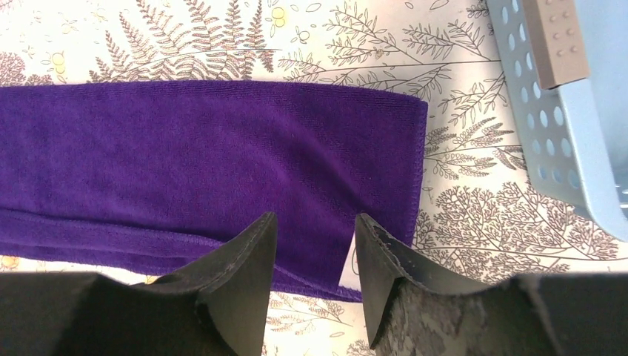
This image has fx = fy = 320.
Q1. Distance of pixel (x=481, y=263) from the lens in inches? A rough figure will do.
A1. 8 inches

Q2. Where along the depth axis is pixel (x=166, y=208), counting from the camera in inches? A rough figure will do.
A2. 9 inches

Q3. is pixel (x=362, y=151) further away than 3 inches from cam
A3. Yes

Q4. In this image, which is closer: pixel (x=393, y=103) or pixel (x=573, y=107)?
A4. Pixel (x=573, y=107)

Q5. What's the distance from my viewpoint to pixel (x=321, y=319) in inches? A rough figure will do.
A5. 9 inches

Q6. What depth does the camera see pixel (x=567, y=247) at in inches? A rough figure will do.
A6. 8 inches

